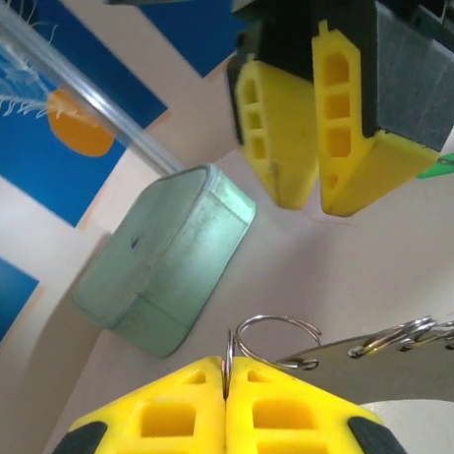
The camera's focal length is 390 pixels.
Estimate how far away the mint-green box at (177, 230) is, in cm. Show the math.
Actual span ≈ 24.2 cm
Opposite edges: (118, 334), (215, 166)
Apparent span = √((215 - 118)² + (334 - 166)²) = 194 px
Depth = focal length × actual span / apparent span = 390 × 24.2 / 194 = 48.6 cm
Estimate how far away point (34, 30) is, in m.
0.775
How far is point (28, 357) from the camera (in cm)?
62.2
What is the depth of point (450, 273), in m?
0.278
